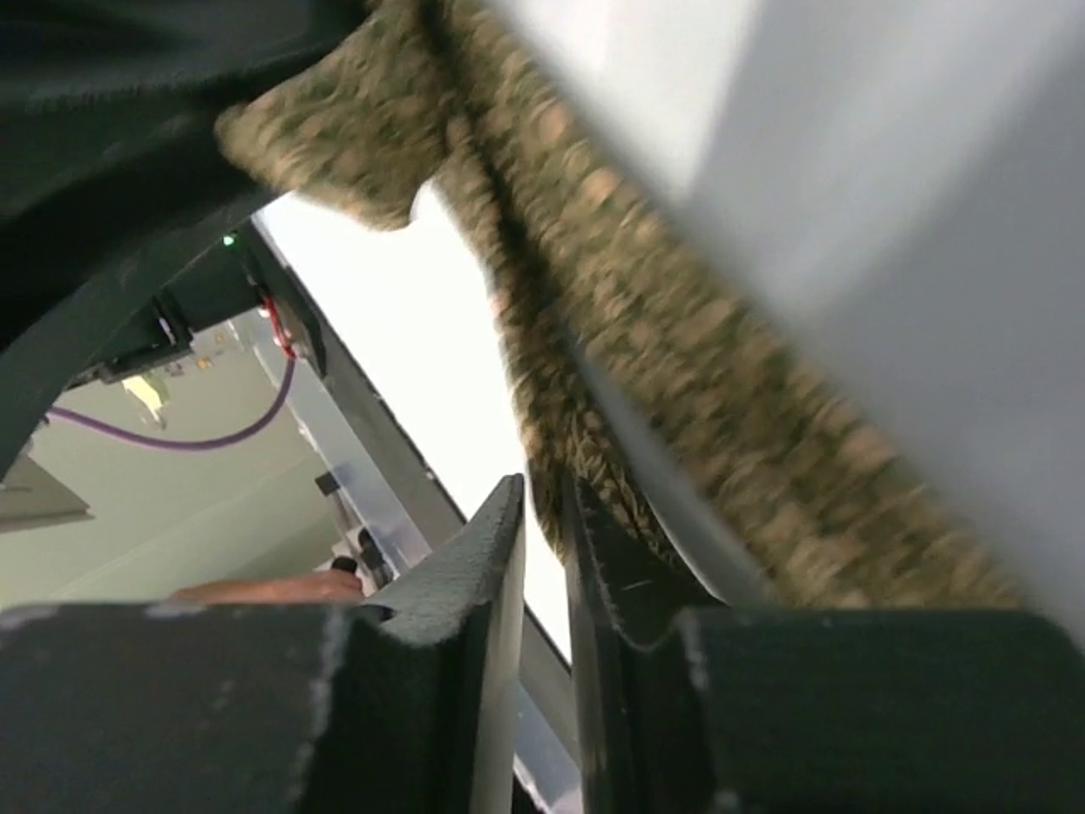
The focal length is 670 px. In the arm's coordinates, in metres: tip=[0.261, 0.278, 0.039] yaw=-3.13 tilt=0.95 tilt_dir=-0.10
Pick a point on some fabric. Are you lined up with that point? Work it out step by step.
Fabric: pixel (431, 94)
Going straight down, the gripper lands at: (610, 448)
Gap right in the image ≈ -0.054 m
Gap up in the image ≈ 0.067 m
Image right, in the arm's axes = (cos(yaw), sin(yaw)) = (cos(-3.13), sin(-3.13)) = (-1.000, -0.012)
Image up, in the arm's axes = (-sin(yaw), cos(yaw)) = (0.012, -1.000)
Move = gap right × image right + gap up × image up = -0.054 × (-1.000, -0.012) + 0.067 × (0.012, -1.000) = (0.055, -0.066) m
Goal = tip + move = (0.261, 0.278) + (0.055, -0.066) = (0.316, 0.212) m
Distance to move = √(0.055² + (-0.066)²) = 0.086 m
Lined up (within 0.02 m)? 0.086 ≥ 0.02, so no
